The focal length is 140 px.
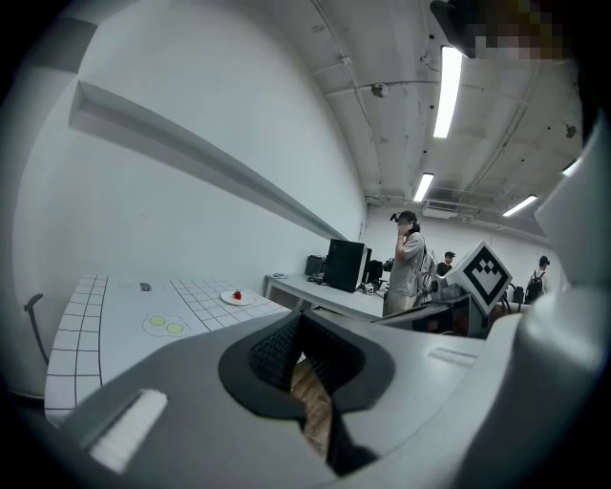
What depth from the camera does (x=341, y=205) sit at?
2275 millimetres

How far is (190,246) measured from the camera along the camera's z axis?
28.06 inches

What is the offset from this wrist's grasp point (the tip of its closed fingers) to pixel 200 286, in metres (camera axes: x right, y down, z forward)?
(-0.535, 0.171, 0.526)

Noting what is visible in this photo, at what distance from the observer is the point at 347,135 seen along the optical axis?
6.734ft

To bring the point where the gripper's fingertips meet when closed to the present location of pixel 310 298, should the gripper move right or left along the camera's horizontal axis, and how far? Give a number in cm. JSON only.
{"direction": "right", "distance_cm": 4.9}

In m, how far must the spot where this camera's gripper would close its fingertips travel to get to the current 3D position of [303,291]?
1.044

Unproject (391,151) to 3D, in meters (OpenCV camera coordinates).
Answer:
(1.702, -1.754, 2.238)

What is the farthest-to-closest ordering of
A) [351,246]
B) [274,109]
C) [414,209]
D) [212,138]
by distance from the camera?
[414,209]
[351,246]
[274,109]
[212,138]

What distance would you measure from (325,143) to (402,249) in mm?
1470

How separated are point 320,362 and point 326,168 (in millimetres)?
1882

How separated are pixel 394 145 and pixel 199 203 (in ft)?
10.125

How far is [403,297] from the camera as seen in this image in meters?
1.154

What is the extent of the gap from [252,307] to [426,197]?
4.591m

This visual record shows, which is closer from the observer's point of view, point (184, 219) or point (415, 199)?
point (184, 219)

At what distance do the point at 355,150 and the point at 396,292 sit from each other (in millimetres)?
2505

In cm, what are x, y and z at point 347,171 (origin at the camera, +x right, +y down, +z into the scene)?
(80.6, -128.4, 238.0)

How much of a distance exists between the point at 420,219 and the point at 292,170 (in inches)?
175.71

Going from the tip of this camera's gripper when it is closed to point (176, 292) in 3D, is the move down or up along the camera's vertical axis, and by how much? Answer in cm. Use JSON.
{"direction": "down", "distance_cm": 15.9}

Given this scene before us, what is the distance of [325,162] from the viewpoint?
1.605 m

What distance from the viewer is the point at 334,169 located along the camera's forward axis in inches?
73.81

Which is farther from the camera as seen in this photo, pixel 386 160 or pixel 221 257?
pixel 386 160

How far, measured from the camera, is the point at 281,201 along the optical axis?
1308 millimetres

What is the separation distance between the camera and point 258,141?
80.5 centimetres

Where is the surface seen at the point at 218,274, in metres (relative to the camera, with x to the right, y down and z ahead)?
(-0.579, 0.218, 0.887)

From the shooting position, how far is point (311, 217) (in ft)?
5.719

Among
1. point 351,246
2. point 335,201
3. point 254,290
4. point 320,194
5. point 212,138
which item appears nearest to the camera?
point 212,138

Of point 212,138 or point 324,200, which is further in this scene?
point 324,200
